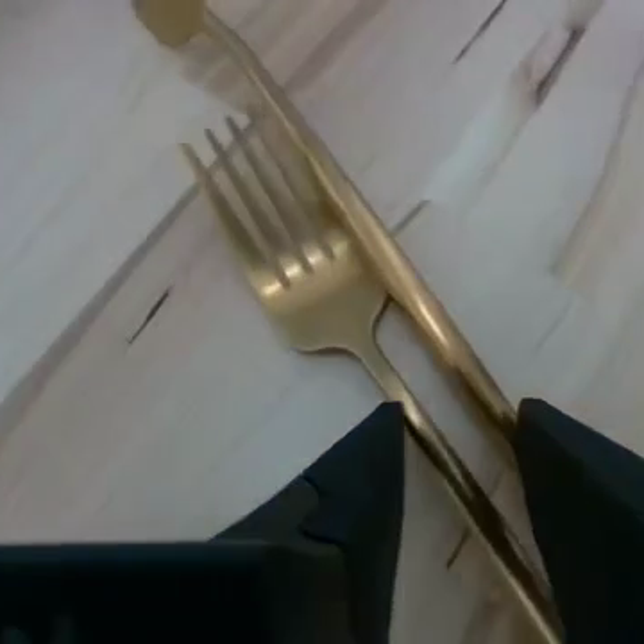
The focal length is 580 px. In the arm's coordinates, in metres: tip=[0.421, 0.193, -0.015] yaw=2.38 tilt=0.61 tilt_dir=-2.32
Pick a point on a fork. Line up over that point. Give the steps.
Fork: at (322, 296)
Where the gripper would land: (463, 428)
Offset right in the image ≈ -0.024 m
Offset up in the image ≈ 0.020 m
Image right, in the arm's axes = (cos(yaw), sin(yaw)) = (cos(2.38), sin(2.38)) = (-0.724, 0.690)
Image up, in the arm's axes = (-sin(yaw), cos(yaw)) = (-0.690, -0.724)
Move = offset right × image right + offset up × image up = -0.024 × (-0.724, 0.690) + 0.020 × (-0.690, -0.724) = (0.004, -0.031) m
Target = tip + move = (0.421, 0.193) + (0.004, -0.031) = (0.425, 0.162) m
Length of the move = √(0.004² + (-0.031)²) = 0.031 m
Lined up before the move (within 0.02 m)? 0.031 ≥ 0.02, so no
